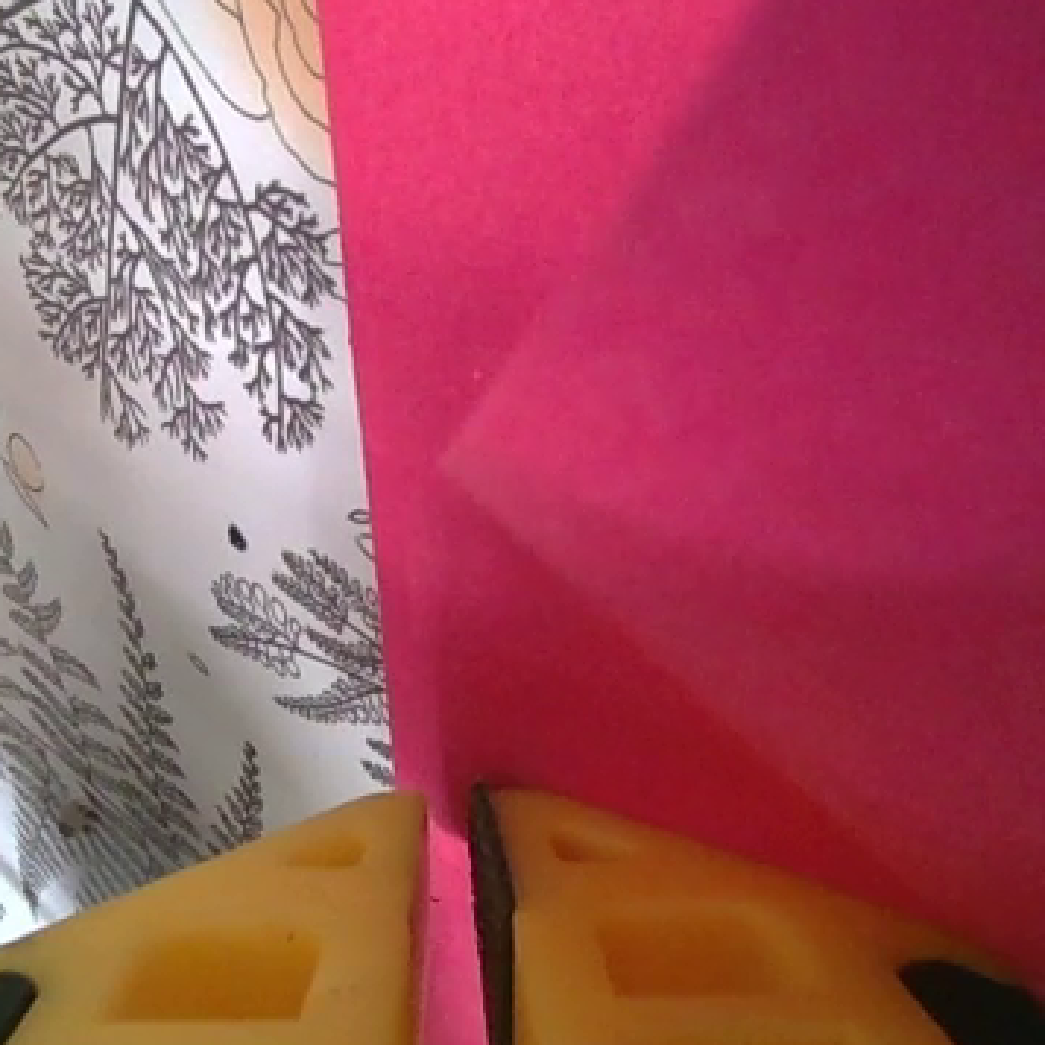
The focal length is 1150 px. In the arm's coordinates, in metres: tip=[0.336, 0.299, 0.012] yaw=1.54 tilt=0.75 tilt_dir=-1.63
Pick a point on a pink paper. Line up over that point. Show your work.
Pink paper: pixel (823, 229)
Where the gripper would land: (474, 830)
Offset right in the picture ~ 0.024 m
Offset up in the picture ~ 0.055 m
Picture right, in the arm's axes = (cos(yaw), sin(yaw)) = (cos(1.54), sin(1.54)) = (0.031, 1.000)
Picture up, in the arm's axes = (-sin(yaw), cos(yaw)) = (-1.000, 0.031)
Move = offset right * picture right + offset up * picture up = 0.024 * (0.031, 1.000) + 0.055 * (-1.000, 0.031) = (-0.054, 0.026) m
Goal = tip + move = (0.336, 0.299) + (-0.054, 0.026) = (0.282, 0.325) m
Length of the move = sqrt((-0.054)**2 + 0.026**2) = 0.060 m
Lined up before moving (within 0.02 m)? 0.060 >= 0.02, so no
